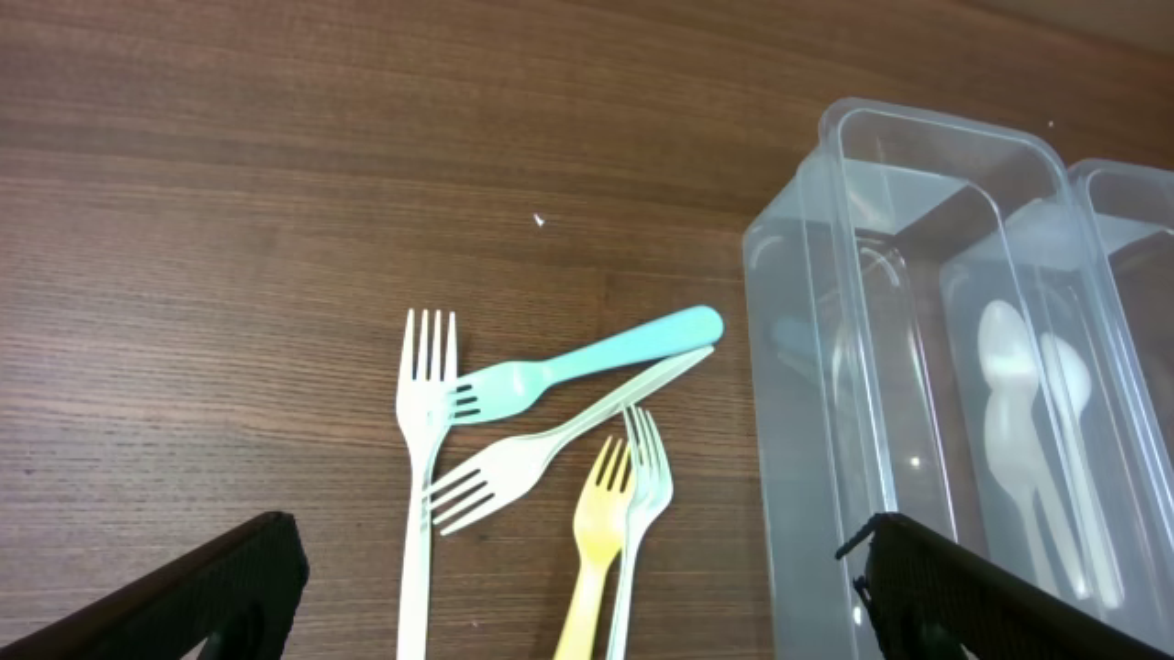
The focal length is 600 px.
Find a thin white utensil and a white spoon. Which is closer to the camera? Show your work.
Thin white utensil: at (496, 477), depth ≈ 27.0 cm
White spoon: at (1017, 459), depth ≈ 31.1 cm
Comparison: 27.0 < 31.1
Answer: thin white utensil
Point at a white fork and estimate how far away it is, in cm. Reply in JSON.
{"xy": [422, 402], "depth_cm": 27.3}
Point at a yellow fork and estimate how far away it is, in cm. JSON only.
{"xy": [606, 497], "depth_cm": 27.8}
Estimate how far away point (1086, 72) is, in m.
0.475
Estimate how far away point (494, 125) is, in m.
0.335
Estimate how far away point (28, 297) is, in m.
0.253
